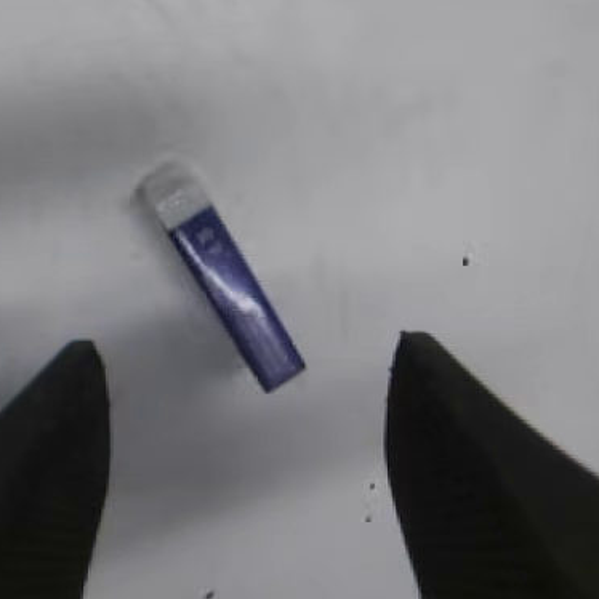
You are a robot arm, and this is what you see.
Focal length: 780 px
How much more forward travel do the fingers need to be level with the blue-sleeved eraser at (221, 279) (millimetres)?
44 millimetres.
